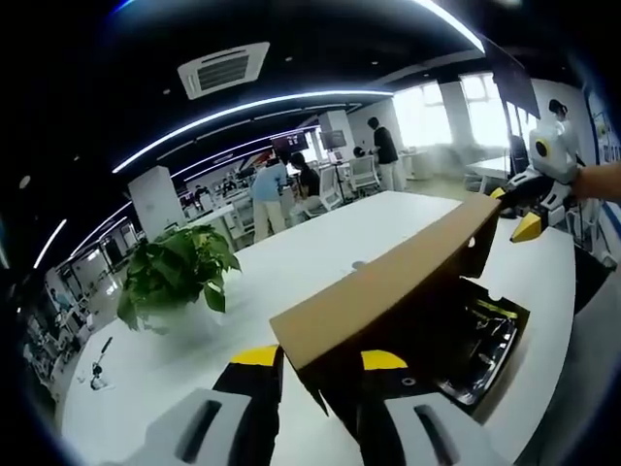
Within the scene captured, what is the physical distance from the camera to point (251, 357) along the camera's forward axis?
8.9 centimetres

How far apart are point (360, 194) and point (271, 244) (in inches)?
110.58

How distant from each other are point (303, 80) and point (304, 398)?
4.537 meters

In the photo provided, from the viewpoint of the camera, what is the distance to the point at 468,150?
3.103 m

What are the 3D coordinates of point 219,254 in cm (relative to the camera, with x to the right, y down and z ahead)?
(-24.4, 0.4, 45.3)

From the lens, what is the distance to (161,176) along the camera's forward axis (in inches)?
153.31

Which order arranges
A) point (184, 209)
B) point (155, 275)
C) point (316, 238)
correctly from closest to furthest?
point (155, 275) < point (316, 238) < point (184, 209)

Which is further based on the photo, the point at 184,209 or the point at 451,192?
the point at 184,209

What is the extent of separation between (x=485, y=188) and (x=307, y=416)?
248.0 cm

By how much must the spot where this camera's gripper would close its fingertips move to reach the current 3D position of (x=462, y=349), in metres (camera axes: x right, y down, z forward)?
(0.214, 0.093, 0.101)

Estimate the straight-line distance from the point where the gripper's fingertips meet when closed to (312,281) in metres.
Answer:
0.465

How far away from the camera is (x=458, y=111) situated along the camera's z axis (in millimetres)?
2841

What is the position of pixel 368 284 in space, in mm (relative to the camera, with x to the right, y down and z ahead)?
(29, 19, 122)

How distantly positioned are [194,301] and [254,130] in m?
6.223

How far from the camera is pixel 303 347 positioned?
95 millimetres

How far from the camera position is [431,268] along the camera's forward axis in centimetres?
12.0

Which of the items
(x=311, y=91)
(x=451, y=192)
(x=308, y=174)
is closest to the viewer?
(x=308, y=174)

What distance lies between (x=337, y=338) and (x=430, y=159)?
5.169 metres

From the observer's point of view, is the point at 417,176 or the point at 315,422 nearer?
the point at 315,422

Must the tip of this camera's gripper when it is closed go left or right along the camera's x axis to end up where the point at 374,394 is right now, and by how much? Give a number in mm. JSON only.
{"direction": "right", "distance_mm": 22}

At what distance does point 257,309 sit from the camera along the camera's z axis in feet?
1.756

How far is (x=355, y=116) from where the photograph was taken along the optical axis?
17.440 feet

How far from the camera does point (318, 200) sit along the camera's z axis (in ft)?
8.341

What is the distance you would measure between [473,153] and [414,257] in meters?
4.755

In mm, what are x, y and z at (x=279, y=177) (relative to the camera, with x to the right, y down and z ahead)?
(-548, -1025, 2588)

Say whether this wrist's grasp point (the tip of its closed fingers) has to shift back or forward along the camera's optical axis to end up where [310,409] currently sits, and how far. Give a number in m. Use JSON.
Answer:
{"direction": "forward", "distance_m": 0.133}

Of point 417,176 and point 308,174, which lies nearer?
point 308,174
